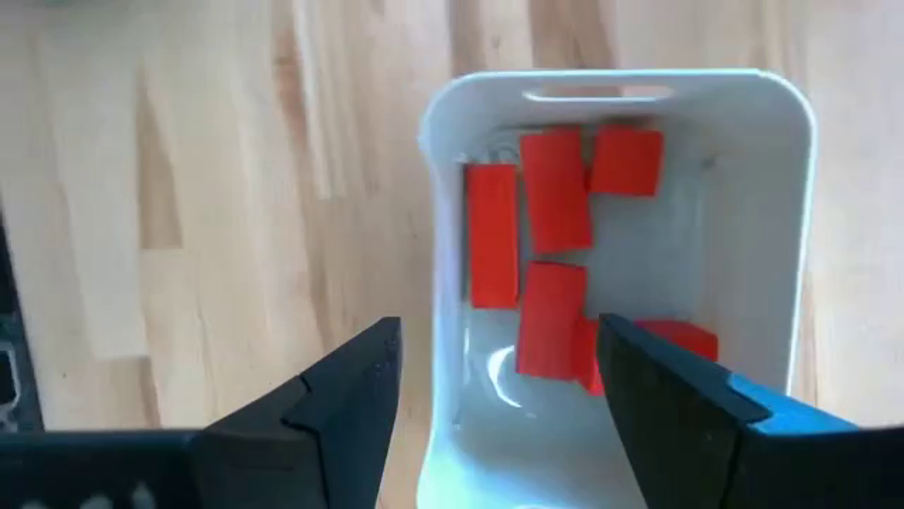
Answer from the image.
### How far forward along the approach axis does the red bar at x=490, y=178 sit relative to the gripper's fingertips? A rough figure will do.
13cm

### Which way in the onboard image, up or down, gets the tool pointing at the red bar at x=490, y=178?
Up

